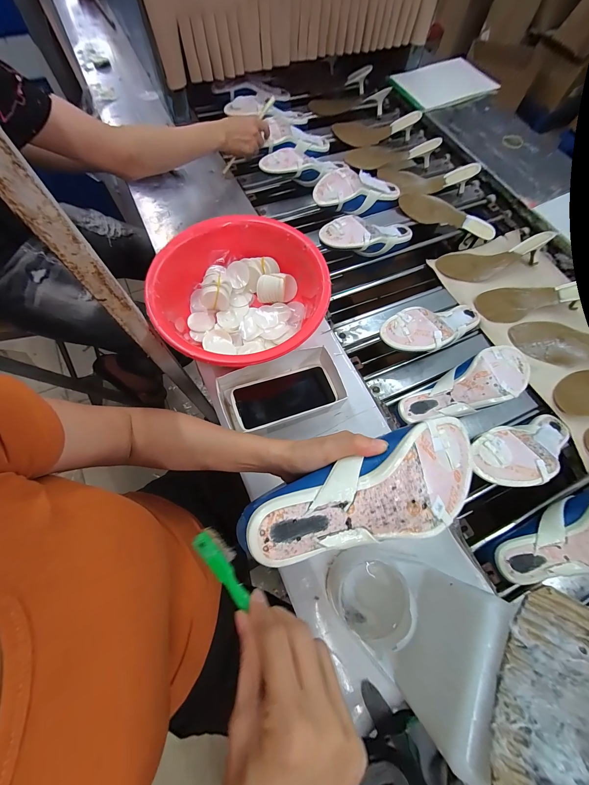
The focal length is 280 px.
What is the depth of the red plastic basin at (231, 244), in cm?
48.9
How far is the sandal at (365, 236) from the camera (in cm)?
63.4
